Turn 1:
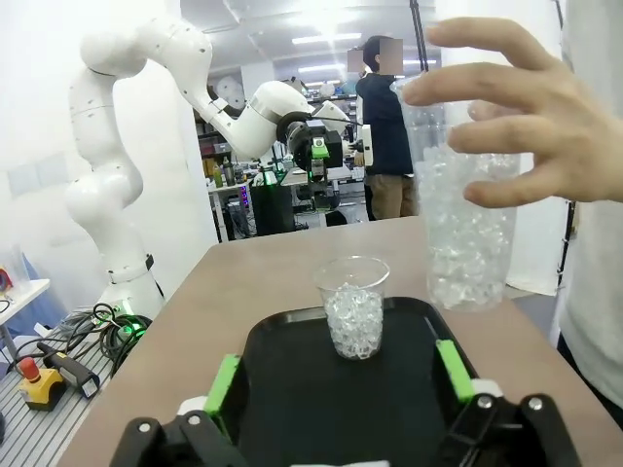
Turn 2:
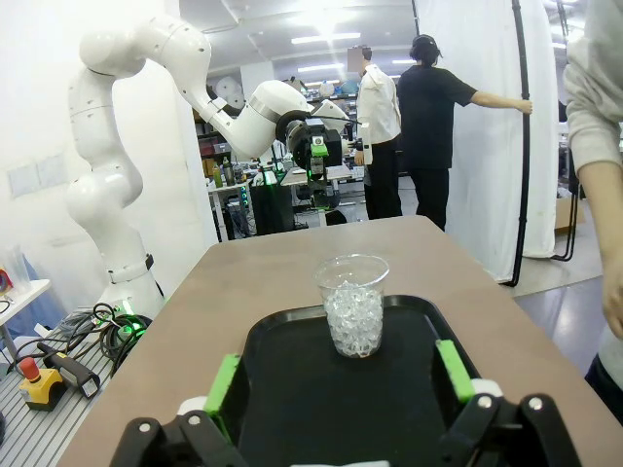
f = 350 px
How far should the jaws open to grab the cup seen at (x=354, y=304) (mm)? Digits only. 67
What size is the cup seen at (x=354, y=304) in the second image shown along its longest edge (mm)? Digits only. 122
